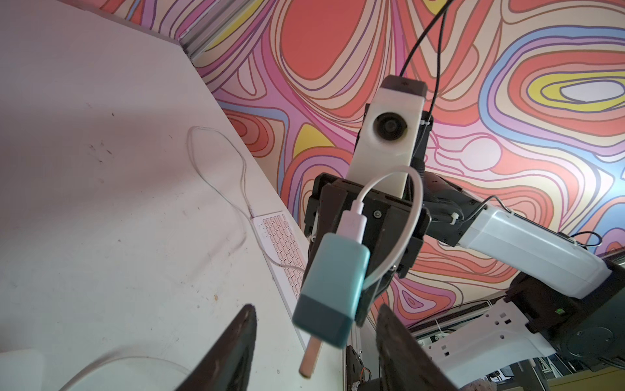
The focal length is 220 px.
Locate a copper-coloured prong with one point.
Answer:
[309,358]

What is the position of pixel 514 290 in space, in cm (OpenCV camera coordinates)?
(31.2, 14.4, 33.9)

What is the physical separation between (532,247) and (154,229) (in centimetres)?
44.7

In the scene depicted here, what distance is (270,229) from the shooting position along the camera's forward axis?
442 millimetres

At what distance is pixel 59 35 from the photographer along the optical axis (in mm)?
247

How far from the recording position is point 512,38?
1.513 ft

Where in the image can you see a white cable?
(417, 203)

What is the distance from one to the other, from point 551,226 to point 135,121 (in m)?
0.931

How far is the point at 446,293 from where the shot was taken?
68.2cm

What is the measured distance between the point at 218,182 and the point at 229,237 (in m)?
0.094

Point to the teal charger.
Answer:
(333, 287)

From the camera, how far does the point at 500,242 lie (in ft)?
0.890

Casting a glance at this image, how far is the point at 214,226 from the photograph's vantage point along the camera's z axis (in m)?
0.321

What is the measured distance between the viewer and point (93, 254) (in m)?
0.185

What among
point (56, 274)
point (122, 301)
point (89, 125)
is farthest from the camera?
point (89, 125)

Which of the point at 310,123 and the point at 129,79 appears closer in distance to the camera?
the point at 129,79

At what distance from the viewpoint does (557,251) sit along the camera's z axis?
26.6 cm

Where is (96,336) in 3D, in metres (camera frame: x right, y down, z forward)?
(-0.165, 0.103, 0.165)

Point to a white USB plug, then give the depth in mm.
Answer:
(353,222), 135 mm

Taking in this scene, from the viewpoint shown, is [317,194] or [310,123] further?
[310,123]

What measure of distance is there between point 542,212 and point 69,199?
2.941 feet
